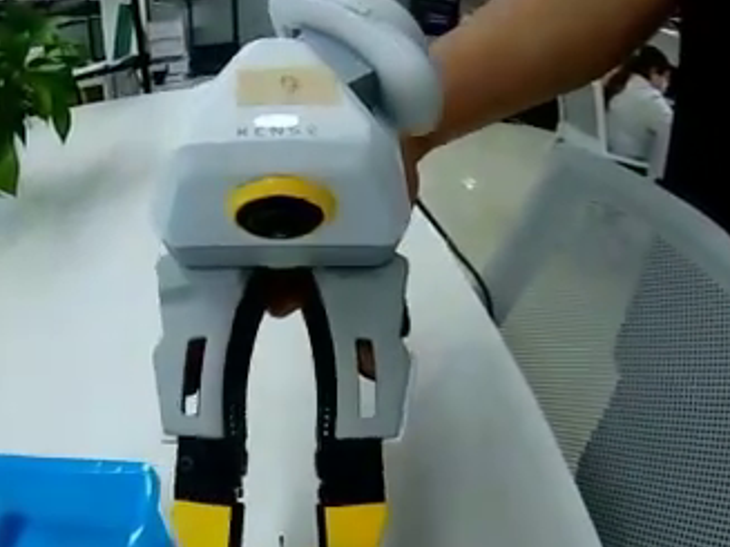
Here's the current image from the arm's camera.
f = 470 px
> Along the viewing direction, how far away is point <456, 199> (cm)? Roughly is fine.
287 cm
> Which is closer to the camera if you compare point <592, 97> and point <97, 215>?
point <97, 215>
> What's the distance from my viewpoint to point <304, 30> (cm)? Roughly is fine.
13 cm
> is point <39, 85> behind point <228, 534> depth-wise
yes
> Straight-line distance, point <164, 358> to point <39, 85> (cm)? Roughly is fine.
54 cm
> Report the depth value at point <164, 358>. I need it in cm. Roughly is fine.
15 cm
